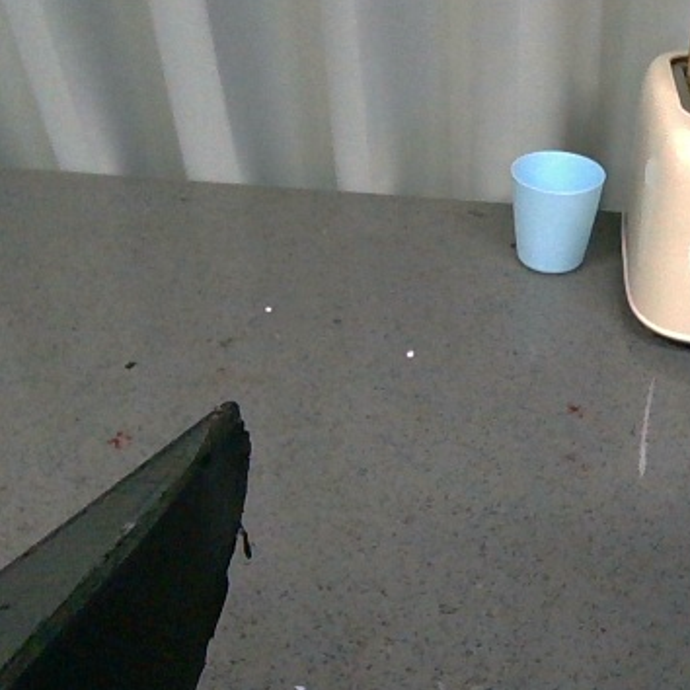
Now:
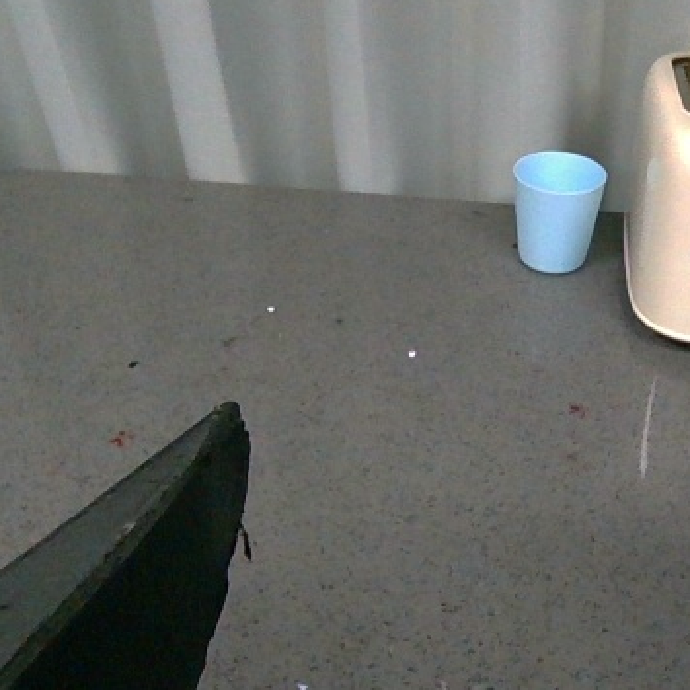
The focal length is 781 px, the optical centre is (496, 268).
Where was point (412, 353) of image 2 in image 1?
[410, 354]
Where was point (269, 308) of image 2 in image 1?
[267, 309]
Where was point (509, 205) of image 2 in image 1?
[507, 205]
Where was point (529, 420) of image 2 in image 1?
[527, 420]
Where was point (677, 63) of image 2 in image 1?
[675, 62]
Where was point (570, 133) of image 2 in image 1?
[567, 133]
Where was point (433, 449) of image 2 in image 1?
[431, 449]
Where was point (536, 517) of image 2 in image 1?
[535, 517]
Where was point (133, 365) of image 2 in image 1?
[130, 366]
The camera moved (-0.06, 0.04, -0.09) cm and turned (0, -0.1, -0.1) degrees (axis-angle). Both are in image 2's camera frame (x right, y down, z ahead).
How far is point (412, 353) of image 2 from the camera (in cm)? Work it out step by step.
In image 1: (410, 354)
Lens distortion: small
Without the rotation = (410, 354) rotated by (0, 0.1, 0.1) degrees = (411, 354)
Disparity in x = 411 - 412 = -1 px, too small to triangulate
Depth ≈ 56.6 cm
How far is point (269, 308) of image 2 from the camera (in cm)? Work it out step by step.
In image 1: (267, 309)
Lens distortion: small
Without the rotation = (267, 309) rotated by (0, 0.1, 0.1) degrees = (268, 309)
Disparity in x = 268 - 269 = -1 px, too small to triangulate
Depth ≈ 61.1 cm
